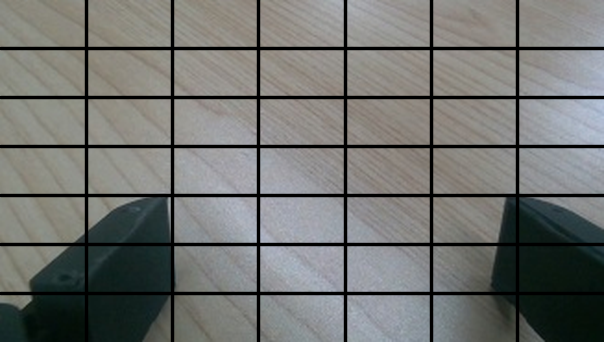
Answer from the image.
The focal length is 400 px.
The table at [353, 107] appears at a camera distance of 12.8 centimeters.
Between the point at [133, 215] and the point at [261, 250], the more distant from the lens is the point at [261, 250].
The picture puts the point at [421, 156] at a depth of 11.9 centimeters.
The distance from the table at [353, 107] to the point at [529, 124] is 5.4 centimeters.
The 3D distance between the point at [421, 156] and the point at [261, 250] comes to 5.5 centimeters.
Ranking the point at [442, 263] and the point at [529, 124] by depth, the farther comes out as the point at [529, 124].
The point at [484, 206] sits 11.0 centimeters from the camera.
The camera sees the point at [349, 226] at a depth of 10.7 centimeters.
